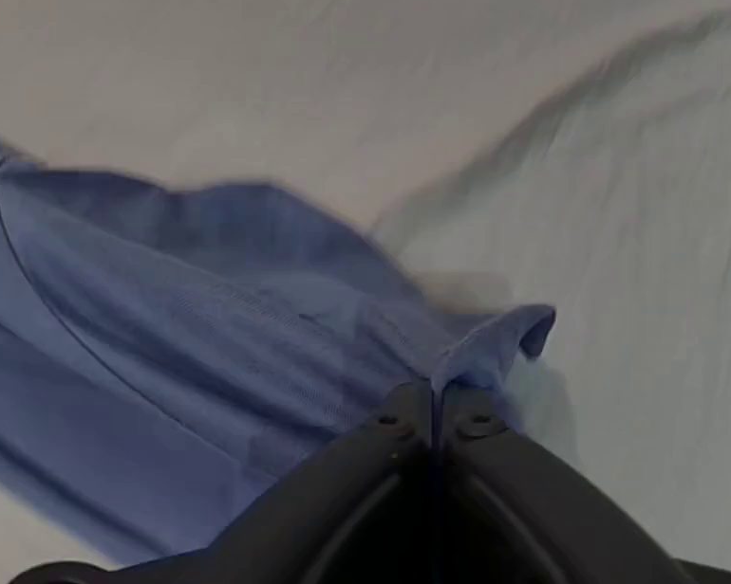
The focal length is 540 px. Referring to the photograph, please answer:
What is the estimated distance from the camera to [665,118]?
0.317 metres

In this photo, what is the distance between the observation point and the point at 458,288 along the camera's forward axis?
0.288m

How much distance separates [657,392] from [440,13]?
28.5 centimetres

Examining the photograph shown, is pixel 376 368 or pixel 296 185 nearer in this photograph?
pixel 376 368

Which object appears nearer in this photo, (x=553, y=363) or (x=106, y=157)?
(x=553, y=363)

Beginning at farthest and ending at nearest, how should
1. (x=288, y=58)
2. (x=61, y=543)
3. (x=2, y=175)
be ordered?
(x=288, y=58)
(x=2, y=175)
(x=61, y=543)

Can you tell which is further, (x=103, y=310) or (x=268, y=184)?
(x=268, y=184)

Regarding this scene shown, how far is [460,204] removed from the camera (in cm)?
29.9

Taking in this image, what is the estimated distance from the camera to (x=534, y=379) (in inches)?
10.89

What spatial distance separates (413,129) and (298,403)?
0.562ft

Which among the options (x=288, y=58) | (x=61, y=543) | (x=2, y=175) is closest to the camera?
(x=61, y=543)

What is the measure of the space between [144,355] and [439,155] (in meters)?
0.197

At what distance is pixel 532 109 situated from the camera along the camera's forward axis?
12.39 inches

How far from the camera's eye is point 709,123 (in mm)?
318

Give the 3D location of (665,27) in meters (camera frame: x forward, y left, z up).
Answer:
(0.337, -0.233, 0.199)

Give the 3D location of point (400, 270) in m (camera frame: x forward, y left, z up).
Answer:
(0.287, -0.018, 0.011)

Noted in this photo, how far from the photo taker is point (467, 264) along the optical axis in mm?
291

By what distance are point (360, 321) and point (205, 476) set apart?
0.354ft

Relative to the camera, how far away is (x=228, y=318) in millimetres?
256

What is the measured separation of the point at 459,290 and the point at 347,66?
15.9cm

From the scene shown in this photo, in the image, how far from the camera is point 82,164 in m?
0.301

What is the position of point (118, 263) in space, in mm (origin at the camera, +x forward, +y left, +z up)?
(259, 125, 9)

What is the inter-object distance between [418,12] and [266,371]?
25.6cm
